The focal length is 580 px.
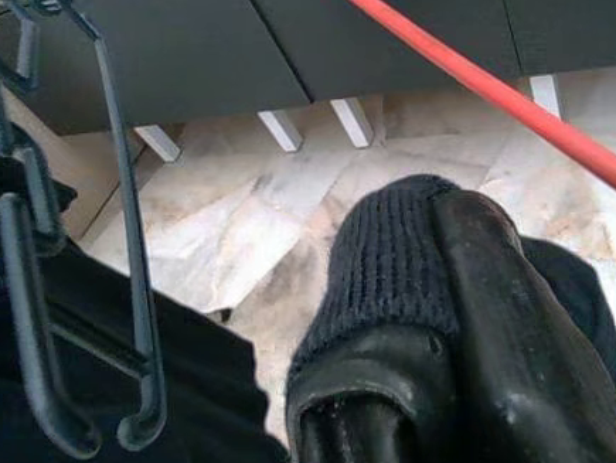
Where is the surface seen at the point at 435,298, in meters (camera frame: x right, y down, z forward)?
(0.014, 0.007, 0.063)

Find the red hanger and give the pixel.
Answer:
(575, 140)

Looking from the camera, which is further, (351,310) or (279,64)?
(279,64)

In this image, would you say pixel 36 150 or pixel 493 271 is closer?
pixel 493 271

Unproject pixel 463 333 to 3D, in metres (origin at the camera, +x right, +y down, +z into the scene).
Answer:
(0.017, 0.011, 0.062)

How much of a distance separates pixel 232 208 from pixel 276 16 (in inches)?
19.95

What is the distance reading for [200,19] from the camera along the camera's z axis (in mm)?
953

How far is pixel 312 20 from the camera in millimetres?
873

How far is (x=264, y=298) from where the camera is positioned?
1091mm

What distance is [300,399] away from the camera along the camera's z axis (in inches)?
2.56

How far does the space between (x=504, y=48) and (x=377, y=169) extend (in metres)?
0.415

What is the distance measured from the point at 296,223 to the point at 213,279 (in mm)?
203

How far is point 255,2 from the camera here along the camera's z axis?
0.885 meters

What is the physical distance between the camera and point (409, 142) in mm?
1146

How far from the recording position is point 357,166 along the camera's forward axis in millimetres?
1178

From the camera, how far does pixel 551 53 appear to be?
29.75 inches

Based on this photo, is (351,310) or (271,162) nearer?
(351,310)
